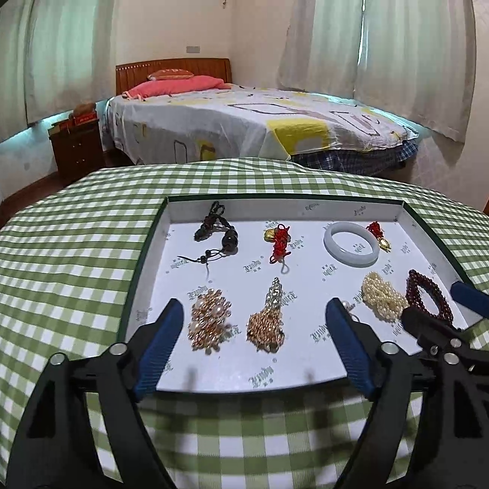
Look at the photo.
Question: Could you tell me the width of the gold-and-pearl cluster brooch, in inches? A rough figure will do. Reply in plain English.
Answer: It measures about 1 inch.

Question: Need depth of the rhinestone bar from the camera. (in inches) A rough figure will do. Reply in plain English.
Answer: Maybe 7 inches.

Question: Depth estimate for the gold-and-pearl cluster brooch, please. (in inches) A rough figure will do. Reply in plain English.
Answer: I'd estimate 7 inches.

